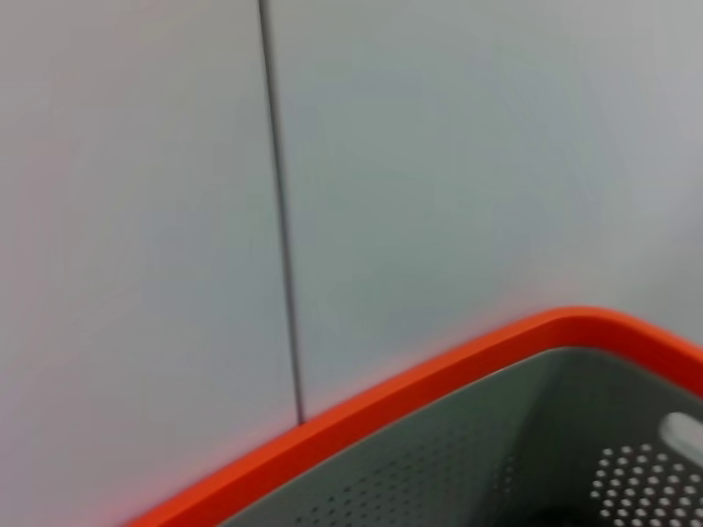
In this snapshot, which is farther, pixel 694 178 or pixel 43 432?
pixel 694 178

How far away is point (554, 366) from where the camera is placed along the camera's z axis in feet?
1.323

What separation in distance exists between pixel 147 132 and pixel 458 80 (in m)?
0.136

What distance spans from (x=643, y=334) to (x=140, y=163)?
0.285 metres

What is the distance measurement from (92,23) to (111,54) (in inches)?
0.40

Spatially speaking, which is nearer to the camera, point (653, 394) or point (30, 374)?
point (30, 374)

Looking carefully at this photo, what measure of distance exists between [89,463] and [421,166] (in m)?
0.187

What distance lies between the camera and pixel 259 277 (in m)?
0.277

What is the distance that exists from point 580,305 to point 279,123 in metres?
0.259

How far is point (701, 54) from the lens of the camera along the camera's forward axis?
1.237 ft

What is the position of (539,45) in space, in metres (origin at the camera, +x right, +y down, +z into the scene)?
(0.088, -0.101, 0.306)

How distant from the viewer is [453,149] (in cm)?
30.5

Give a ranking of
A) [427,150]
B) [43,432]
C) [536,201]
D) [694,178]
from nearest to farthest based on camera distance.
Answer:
[43,432], [427,150], [536,201], [694,178]

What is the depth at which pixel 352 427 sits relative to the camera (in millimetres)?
338

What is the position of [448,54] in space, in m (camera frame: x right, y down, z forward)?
(0.043, -0.089, 0.279)

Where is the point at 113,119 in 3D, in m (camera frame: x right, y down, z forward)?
(-0.074, -0.048, 0.217)

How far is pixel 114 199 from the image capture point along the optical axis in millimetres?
228

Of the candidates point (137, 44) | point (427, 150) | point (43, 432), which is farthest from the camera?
point (427, 150)

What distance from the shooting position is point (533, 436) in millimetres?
431

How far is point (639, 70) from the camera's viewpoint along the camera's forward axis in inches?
13.93

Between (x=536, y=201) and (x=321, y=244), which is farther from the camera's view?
(x=536, y=201)

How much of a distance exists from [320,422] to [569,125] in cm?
19.6

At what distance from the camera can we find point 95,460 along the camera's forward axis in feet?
0.894
